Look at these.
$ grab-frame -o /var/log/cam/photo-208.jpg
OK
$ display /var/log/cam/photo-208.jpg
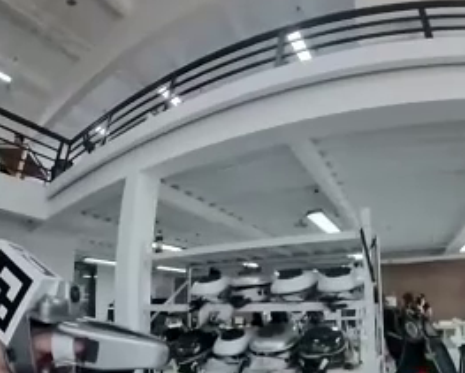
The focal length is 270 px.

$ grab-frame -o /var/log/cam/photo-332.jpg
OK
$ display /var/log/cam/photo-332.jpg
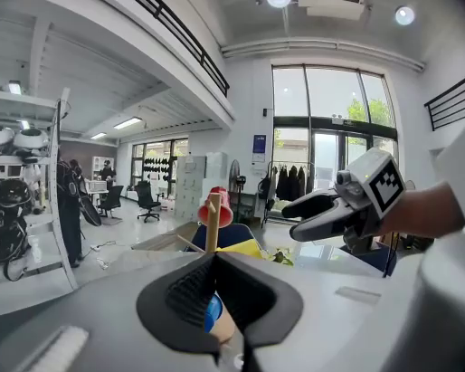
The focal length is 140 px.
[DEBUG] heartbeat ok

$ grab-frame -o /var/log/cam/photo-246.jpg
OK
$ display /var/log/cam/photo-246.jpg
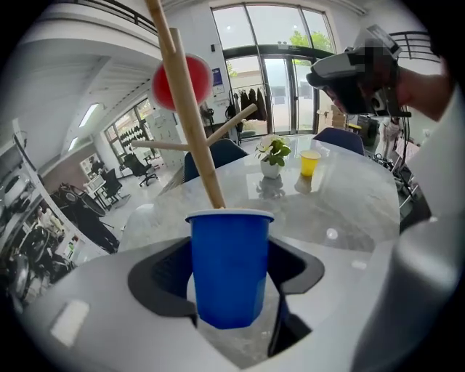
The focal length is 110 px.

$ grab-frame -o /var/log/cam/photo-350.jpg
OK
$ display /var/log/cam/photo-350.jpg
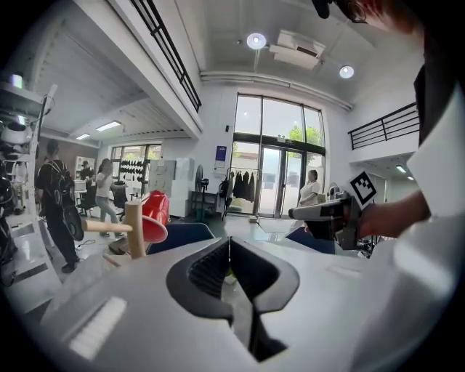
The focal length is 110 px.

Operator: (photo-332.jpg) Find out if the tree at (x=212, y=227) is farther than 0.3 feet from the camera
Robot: Yes.
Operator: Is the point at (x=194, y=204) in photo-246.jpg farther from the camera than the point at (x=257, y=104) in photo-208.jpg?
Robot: No.
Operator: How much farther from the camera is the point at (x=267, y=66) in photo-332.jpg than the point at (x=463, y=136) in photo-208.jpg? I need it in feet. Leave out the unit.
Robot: 4.1
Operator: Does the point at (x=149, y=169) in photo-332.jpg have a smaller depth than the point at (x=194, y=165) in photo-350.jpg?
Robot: No.
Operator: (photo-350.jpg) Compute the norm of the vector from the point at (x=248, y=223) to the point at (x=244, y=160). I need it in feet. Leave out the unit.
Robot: 6.4
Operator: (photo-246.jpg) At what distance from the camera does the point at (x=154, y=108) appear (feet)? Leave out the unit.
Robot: 7.5
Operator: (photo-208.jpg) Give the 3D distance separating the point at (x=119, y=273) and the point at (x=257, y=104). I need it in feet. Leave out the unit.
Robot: 6.1
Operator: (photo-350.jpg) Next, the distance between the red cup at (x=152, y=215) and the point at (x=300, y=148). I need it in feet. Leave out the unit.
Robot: 14.4
